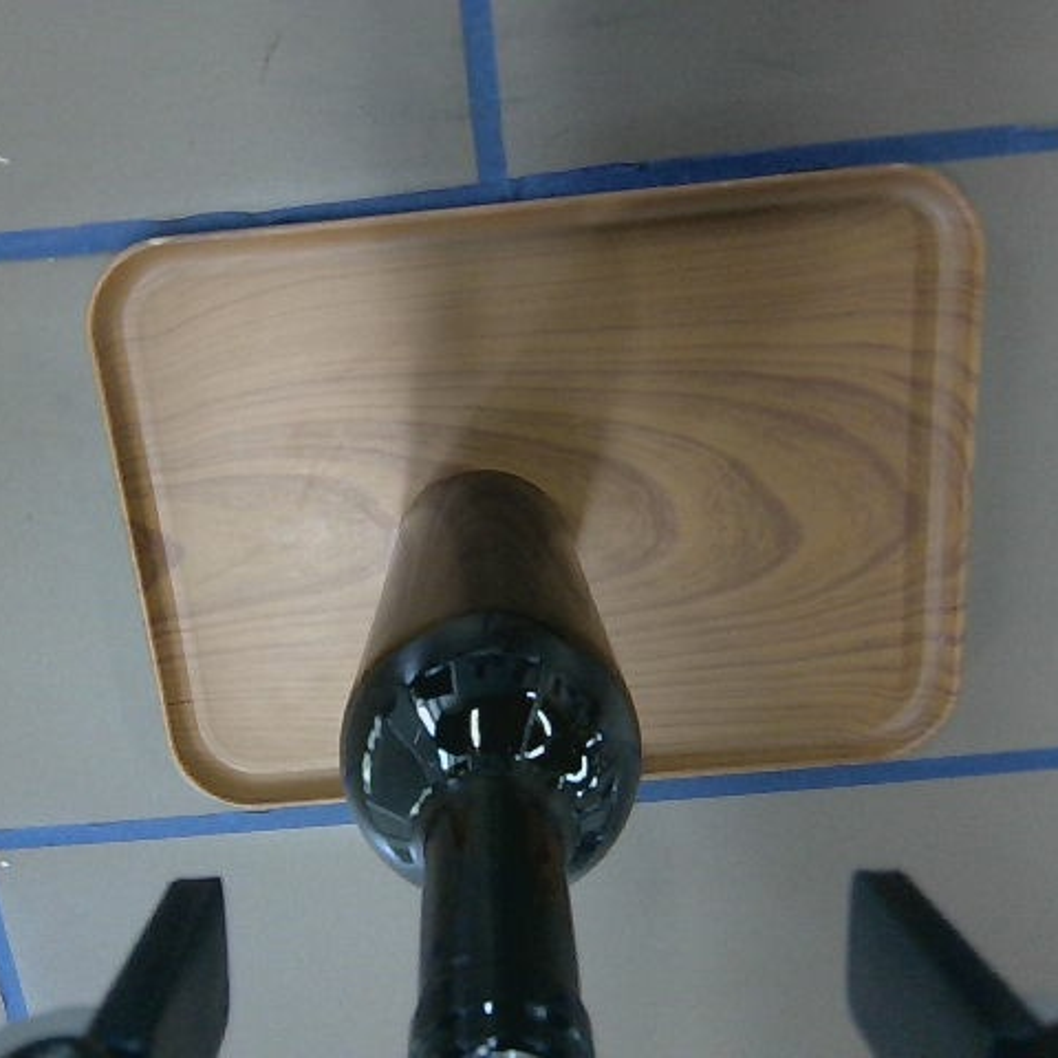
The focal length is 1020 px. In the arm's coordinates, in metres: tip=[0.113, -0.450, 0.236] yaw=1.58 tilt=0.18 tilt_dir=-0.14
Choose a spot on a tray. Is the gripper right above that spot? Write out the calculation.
Tray: pixel (726, 369)
Where the gripper would land: (516, 717)
Error right in the picture ≈ 0.080 m
Error up in the picture ≈ 0.052 m
Picture right, in the arm's axes = (cos(yaw), sin(yaw)) = (cos(1.58), sin(1.58)) = (-0.009, 1.000)
Picture up, in the arm's axes = (-sin(yaw), cos(yaw)) = (-1.000, -0.009)
Move = error right * picture right + error up * picture up = 0.080 * (-0.009, 1.000) + 0.052 * (-1.000, -0.009) = (-0.053, 0.080) m
New position = tip + move = (0.113, -0.450) + (-0.053, 0.080) = (0.060, -0.370) m
Distance to move = sqrt((-0.053)^2 + 0.080^2) = 0.096 m
Lined up (within 0.02 m)? 0.096 >= 0.02, so no
